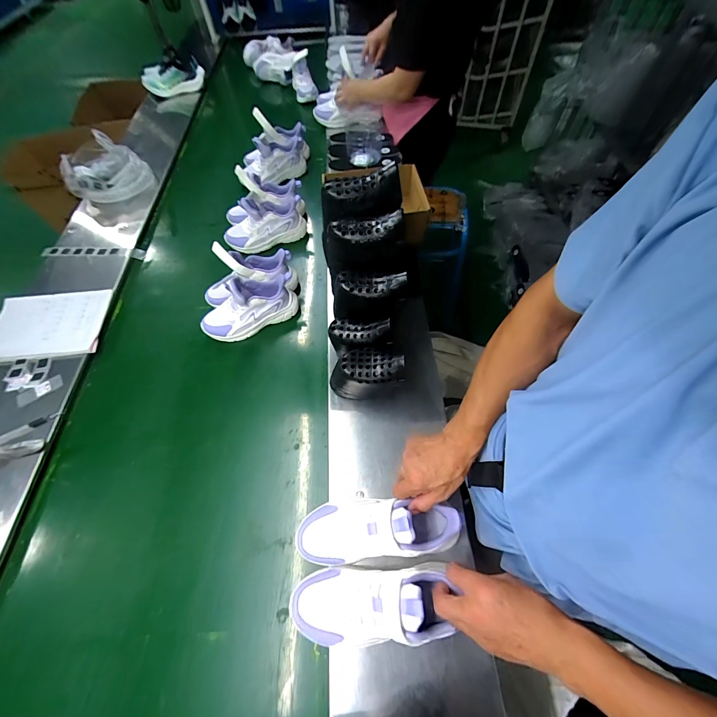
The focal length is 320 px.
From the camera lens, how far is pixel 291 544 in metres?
0.557

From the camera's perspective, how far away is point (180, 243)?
0.948 metres

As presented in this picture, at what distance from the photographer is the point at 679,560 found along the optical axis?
0.205 metres

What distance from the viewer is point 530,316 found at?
1.271 feet

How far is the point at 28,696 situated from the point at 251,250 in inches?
37.53

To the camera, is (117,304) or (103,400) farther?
(117,304)

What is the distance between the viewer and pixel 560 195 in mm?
1661

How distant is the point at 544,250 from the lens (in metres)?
1.505

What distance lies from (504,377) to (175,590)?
2.033 feet

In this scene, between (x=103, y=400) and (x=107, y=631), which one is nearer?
(x=107, y=631)

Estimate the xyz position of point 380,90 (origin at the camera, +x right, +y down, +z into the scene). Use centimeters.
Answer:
(6.9, -85.5, 100.7)

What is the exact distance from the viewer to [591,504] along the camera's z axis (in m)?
0.255

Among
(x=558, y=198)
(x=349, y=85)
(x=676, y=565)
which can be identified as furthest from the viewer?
(x=558, y=198)

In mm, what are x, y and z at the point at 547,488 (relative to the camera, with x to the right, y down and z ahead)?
(172, 117, 286)

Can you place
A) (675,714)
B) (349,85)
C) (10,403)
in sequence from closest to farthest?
1. (675,714)
2. (10,403)
3. (349,85)

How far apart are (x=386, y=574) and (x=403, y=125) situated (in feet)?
4.103

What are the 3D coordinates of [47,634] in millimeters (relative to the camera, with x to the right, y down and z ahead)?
(-499, 442, 507)

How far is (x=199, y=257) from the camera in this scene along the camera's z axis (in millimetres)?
976

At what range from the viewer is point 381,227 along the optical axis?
573 millimetres

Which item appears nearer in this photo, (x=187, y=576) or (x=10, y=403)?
(x=187, y=576)

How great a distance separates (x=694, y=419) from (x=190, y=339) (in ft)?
2.754

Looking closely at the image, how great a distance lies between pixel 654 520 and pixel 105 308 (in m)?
1.056

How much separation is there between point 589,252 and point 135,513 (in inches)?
30.98
